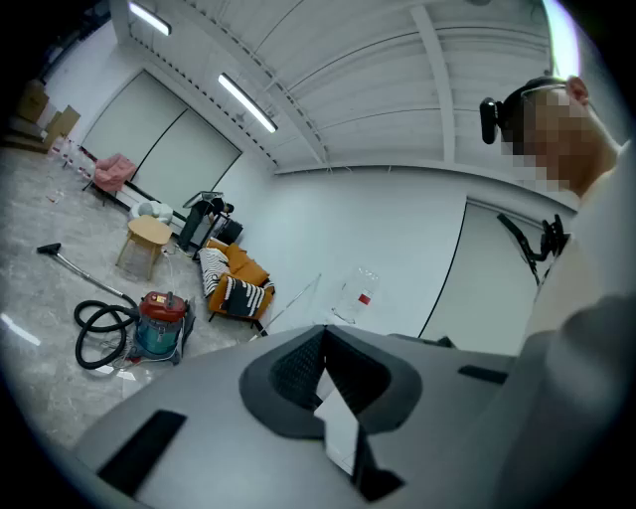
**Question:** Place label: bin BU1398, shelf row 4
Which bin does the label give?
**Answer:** Bin BU1398

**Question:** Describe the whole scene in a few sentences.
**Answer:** This is a wide, fisheye view of a bright room with white walls, a shiny grey floor and long ceiling lights. A vacuum cleaner with a black hose stands on the left, with a small wooden table and some chairs behind it. On the right is a person with a black device on their head, and a grey surface with black parts fills the foreground.

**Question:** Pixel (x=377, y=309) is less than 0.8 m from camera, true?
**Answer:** No

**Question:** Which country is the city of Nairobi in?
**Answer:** Kenya

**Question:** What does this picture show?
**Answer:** It shows a fisheye view of a white-walled room with a few pieces of furniture, a vacuum cleaner and a person at the right side.

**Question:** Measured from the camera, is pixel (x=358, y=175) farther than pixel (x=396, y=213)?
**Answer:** Yes

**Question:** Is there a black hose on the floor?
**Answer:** Yes, there is a black hose on the floor.

